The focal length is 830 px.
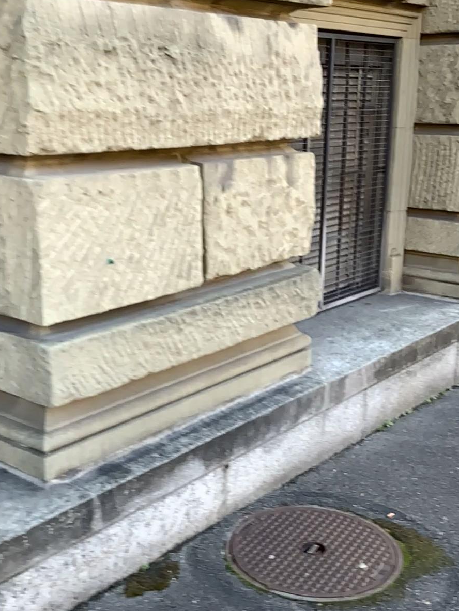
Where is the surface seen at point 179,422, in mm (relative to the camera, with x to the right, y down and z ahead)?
(-191, 451, 3160)

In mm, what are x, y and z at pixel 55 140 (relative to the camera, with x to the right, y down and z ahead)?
(-518, -492, 2477)

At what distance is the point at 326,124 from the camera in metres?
4.85

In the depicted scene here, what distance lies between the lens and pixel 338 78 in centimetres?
483

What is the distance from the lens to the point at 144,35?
8.67 feet

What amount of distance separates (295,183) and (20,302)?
1500 mm

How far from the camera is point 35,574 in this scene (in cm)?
253

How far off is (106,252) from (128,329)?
0.96 feet

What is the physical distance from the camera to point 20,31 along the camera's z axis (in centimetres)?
233

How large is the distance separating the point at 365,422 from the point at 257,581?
1.46 metres

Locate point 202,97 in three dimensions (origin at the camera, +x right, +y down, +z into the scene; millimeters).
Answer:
(-94, -733, 2930)

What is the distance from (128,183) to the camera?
8.96 feet

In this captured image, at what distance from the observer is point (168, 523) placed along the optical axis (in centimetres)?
303

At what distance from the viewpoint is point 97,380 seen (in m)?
2.79

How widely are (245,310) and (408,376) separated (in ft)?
4.87

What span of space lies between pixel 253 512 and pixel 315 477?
44cm

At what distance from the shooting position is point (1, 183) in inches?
95.6
